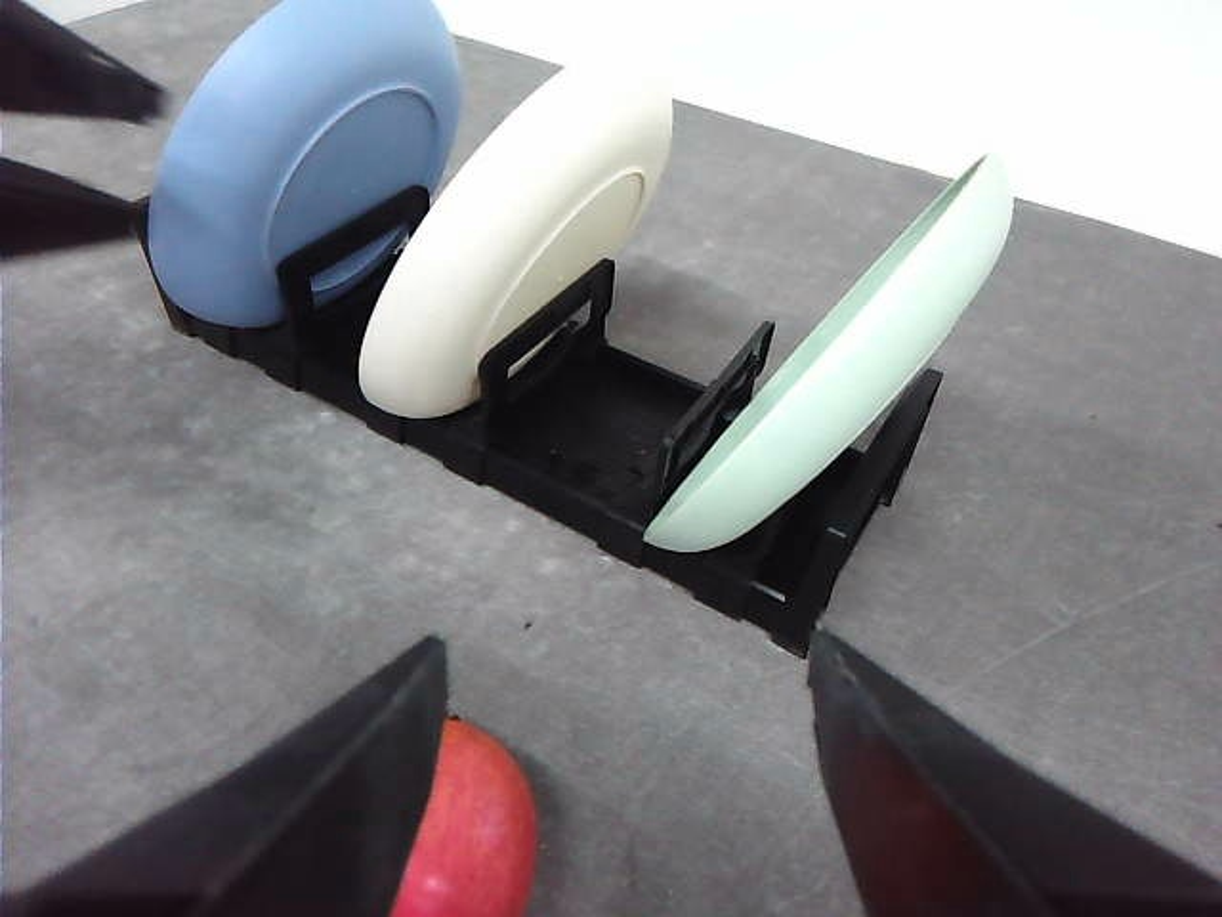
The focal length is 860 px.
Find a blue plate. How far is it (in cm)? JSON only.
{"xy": [325, 113], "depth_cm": 37.5}
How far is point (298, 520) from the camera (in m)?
0.404
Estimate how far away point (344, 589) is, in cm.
37.8
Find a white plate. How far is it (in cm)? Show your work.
Location: (554, 191)
Edges: (364, 391), (657, 85)
Size in the image = sqrt((657 - 364)^2 + (391 - 85)^2) = 424 px
Physical size: about 17.4 cm
Distance = focal length * physical size / size in the image = 860 * 17.4 / 424 = 35.3 cm
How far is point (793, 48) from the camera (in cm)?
70.2
